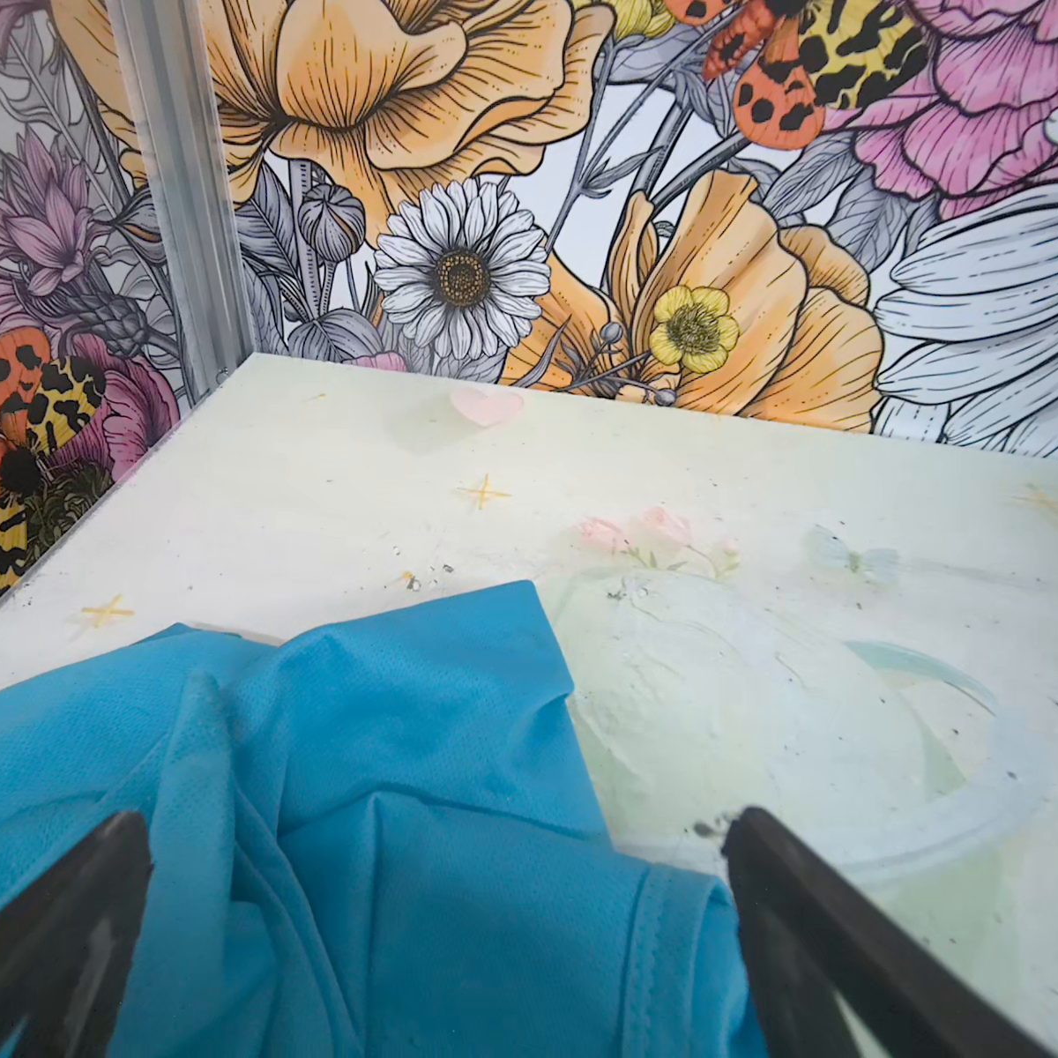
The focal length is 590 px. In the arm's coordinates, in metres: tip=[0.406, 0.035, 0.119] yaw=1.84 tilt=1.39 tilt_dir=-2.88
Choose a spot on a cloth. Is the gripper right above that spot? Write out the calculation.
Cloth: at (399, 897)
Going straight down, the gripper lands at: (427, 1018)
Offset right in the image ≈ -0.007 m
Offset up in the image ≈ 0.022 m
Image right, in the arm's axes = (cos(yaw), sin(yaw)) = (cos(1.84), sin(1.84)) = (-0.266, 0.964)
Image up, in the arm's axes = (-sin(yaw), cos(yaw)) = (-0.964, -0.266)
Move = offset right · image right + offset up · image up = -0.007 · (-0.266, 0.964) + 0.022 · (-0.964, -0.266) = (-0.019, -0.013) m
Goal = tip + move = (0.406, 0.035) + (-0.019, -0.013) = (0.387, 0.022) m
Distance to move = √((-0.019)² + (-0.013)²) = 0.023 m
Lined up (within 0.02 m)? 0.023 ≥ 0.02, so no
